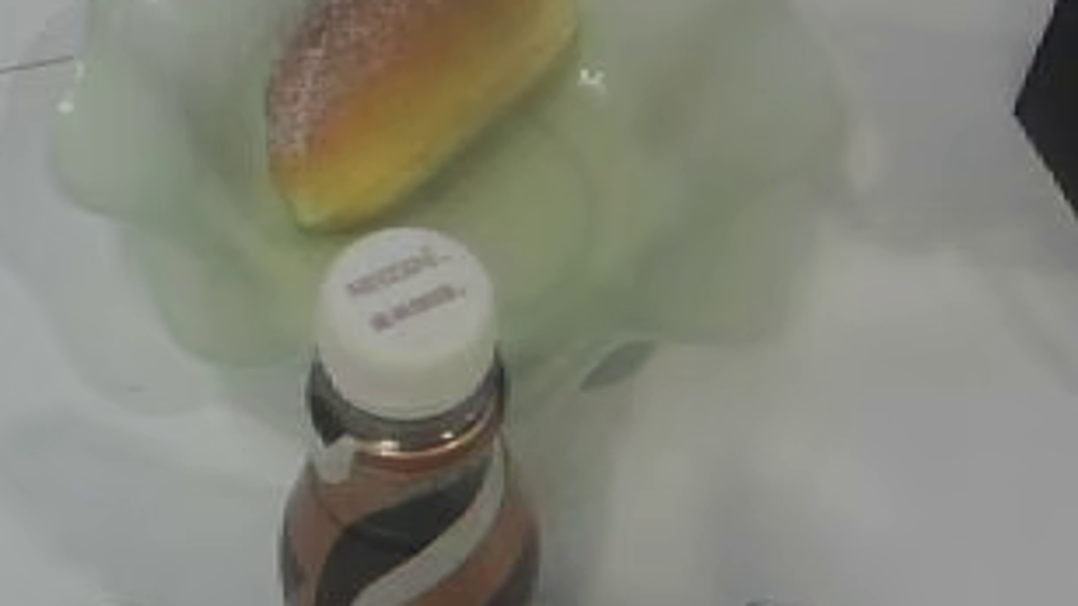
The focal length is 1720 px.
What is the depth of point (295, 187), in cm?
48.4
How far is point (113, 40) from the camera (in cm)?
49.7
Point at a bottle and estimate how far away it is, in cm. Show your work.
Position in the image: (404, 548)
Edge pixels: (288, 504), (526, 504)
Apparent size = 526 − 288 = 238 px
Real size ≈ 4.8 cm
Distance = focal length × real size ÷ apparent size = 1720 × 4.8 ÷ 238 = 34.7 cm
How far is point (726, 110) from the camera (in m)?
0.503
